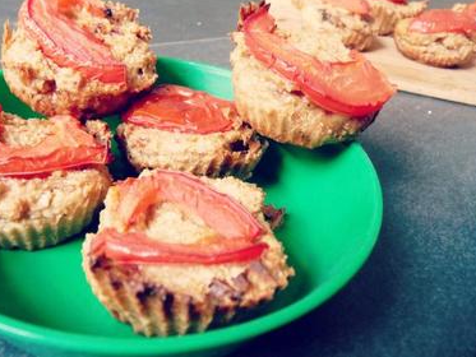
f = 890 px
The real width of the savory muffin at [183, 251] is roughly 0.068 m.
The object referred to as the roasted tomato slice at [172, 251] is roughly 0.058 m long.
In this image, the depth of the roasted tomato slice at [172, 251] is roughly 0.301 m.
